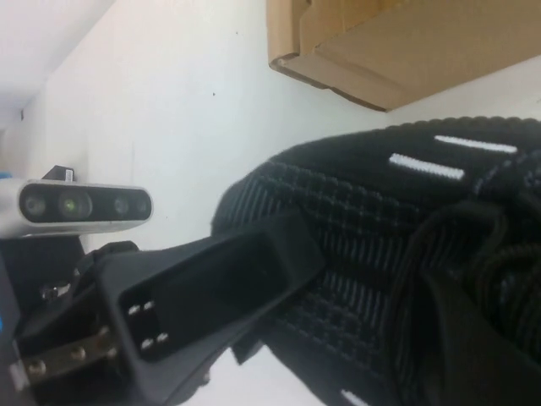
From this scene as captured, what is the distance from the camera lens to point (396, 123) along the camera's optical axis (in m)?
0.410

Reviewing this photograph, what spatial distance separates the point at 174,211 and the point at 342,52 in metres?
0.368

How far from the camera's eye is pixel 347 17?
0.394m

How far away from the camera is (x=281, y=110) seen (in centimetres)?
51.0

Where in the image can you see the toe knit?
(380, 204)

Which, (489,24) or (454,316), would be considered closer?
(454,316)

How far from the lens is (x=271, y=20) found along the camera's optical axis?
345 mm

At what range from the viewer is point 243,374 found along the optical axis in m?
0.499

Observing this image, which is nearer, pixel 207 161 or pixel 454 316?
pixel 454 316

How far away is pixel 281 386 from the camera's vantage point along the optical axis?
461mm

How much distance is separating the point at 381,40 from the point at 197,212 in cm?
34.6

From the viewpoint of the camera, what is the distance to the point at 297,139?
48.9 cm

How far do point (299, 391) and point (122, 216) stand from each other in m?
0.267

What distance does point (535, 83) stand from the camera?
1.096ft

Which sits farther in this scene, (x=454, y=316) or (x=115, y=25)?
(x=115, y=25)

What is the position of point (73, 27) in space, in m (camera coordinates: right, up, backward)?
(-0.328, 0.312, -0.885)

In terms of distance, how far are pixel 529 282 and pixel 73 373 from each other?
0.123 m

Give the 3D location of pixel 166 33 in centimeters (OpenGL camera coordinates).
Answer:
(-13.1, 23.9, -69.7)
